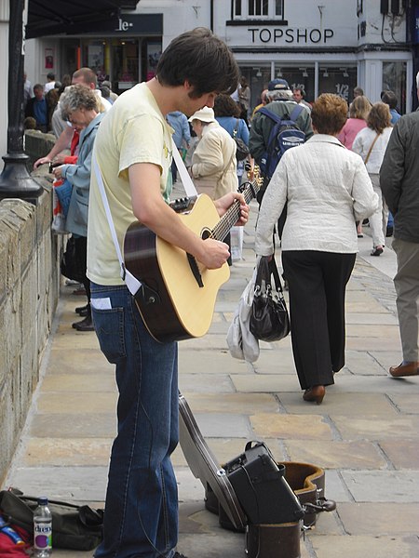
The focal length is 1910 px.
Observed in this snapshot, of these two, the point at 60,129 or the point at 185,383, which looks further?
the point at 60,129

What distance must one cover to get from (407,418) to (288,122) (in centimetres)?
755

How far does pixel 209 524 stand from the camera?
7754mm

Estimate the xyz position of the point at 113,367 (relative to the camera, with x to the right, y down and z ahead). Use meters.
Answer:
(-0.62, 0.57, 12.29)

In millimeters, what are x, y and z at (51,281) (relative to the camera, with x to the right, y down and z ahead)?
(-1174, 17, 14200)

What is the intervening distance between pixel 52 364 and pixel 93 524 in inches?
205

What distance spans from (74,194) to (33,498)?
7022 millimetres

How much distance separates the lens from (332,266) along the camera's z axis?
35.6 ft

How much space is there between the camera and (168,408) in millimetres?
6434

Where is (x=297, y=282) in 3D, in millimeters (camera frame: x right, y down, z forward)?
(502, 19, 10881)

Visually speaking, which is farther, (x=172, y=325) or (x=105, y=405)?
(x=105, y=405)

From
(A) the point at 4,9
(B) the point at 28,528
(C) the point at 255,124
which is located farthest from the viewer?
(C) the point at 255,124

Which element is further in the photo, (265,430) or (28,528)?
(265,430)

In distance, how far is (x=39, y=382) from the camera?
1158cm

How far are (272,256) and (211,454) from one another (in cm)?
390

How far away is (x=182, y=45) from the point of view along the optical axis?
614 centimetres

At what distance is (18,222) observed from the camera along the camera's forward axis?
31.8ft

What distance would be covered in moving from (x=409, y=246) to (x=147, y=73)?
43.8 m

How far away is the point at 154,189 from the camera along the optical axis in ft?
19.4

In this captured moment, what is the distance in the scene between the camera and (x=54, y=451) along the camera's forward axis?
9280 millimetres

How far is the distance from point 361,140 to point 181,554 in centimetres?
1621

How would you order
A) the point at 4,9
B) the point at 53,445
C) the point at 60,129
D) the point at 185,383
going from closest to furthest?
the point at 53,445
the point at 185,383
the point at 4,9
the point at 60,129

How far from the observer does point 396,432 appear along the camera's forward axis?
33.0 feet
